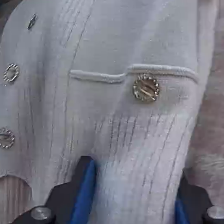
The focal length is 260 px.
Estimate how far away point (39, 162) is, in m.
0.128
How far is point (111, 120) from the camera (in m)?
0.111
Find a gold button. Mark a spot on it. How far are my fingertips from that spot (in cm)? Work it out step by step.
Where the fingertips would meet: pixel (128, 172), depth ≈ 12.9 cm
Gold button: pixel (145, 87), depth ≈ 10.7 cm
Ahead = object depth − fingertip depth = 10.7 − 12.9 = -2.2 cm
Right of the fingertips ≈ 0.7 cm
Down from the fingertips ≈ -4.2 cm
Straight-line distance = √(ahead² + right² + down²) = √((-2.2)² + 0.7² + (-4.2)²) = 4.8 cm
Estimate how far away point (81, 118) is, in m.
0.117
